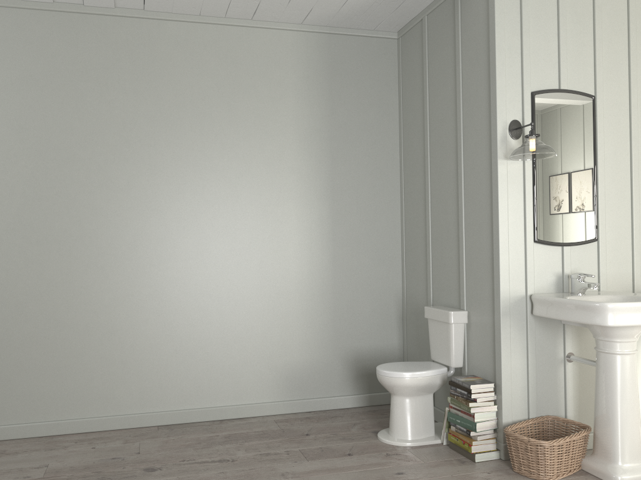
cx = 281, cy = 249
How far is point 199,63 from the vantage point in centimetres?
379

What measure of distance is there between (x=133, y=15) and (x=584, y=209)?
306 centimetres

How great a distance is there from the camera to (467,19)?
3273 mm

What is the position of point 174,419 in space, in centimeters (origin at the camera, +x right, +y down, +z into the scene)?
(-72, 115, 372)

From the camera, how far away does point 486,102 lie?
311cm

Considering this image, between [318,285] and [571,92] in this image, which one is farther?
[318,285]

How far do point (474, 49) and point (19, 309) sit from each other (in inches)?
126

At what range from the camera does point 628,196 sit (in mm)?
3231

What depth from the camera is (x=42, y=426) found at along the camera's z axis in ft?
11.6

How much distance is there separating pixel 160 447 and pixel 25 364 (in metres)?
1.03

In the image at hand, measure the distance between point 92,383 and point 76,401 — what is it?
0.49ft

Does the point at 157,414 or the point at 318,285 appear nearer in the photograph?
the point at 157,414

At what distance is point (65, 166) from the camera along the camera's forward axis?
3577mm

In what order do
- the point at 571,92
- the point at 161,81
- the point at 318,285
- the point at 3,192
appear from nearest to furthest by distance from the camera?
the point at 571,92, the point at 3,192, the point at 161,81, the point at 318,285

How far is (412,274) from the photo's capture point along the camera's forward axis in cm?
401

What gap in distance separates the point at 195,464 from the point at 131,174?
1.88 m

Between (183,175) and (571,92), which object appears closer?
(571,92)

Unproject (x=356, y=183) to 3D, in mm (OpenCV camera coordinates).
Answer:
(550, -480, 4068)

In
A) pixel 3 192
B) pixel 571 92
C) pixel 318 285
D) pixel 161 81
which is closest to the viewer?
pixel 571 92

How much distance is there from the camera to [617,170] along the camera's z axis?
10.5 ft

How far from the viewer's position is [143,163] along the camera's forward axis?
3.70m

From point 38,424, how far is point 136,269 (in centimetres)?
115

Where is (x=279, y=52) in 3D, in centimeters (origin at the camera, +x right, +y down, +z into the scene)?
(-1, -139, 393)
